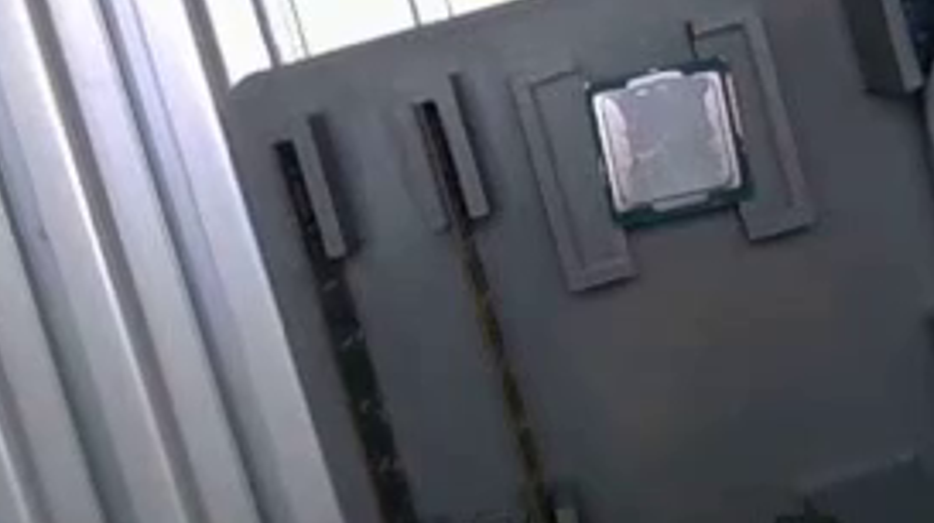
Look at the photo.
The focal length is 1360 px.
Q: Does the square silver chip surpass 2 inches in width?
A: No
